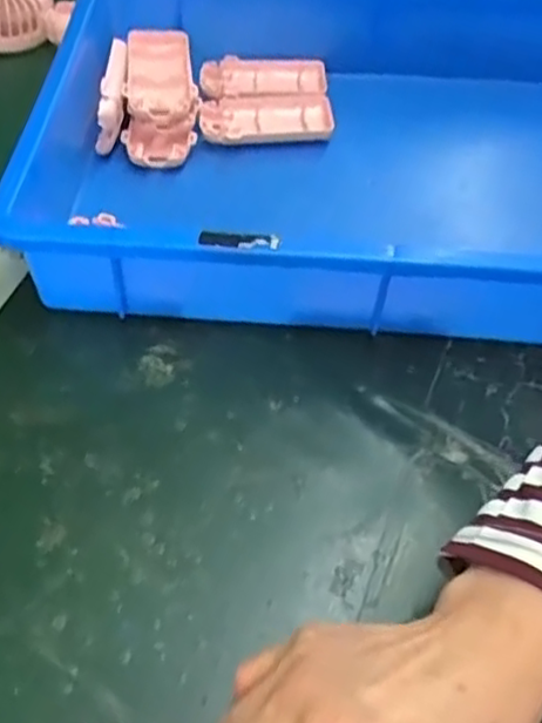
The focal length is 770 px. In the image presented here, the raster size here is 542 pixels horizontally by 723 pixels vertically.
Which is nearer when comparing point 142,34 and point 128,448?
point 128,448

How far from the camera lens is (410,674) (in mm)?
260

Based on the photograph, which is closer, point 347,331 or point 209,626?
point 209,626

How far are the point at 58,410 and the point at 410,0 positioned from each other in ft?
1.379

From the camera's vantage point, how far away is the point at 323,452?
16.78 inches

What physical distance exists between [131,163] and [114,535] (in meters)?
0.287

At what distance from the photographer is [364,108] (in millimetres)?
627

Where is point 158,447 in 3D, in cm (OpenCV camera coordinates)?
(-6.2, 4.8, 42.2)

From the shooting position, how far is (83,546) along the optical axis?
1.256 feet

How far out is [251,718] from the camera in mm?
273

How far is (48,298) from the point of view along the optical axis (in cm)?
46.5

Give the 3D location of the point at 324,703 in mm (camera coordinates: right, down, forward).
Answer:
(17, 109, 251)

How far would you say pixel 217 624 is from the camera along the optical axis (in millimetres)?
364

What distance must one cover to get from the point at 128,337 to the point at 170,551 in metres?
0.142

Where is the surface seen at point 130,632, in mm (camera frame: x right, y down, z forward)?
(-66, 128, 362)

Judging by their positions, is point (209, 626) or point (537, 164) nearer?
point (209, 626)

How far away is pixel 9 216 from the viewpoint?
40.9 centimetres

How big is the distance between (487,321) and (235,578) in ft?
0.674

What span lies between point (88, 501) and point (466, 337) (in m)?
0.239

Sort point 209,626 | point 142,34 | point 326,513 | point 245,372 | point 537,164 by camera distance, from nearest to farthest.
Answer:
point 209,626 → point 326,513 → point 245,372 → point 142,34 → point 537,164

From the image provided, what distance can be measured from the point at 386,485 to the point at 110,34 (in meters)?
0.389

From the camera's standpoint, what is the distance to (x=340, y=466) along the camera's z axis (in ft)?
1.389

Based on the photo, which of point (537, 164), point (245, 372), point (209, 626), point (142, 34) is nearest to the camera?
point (209, 626)
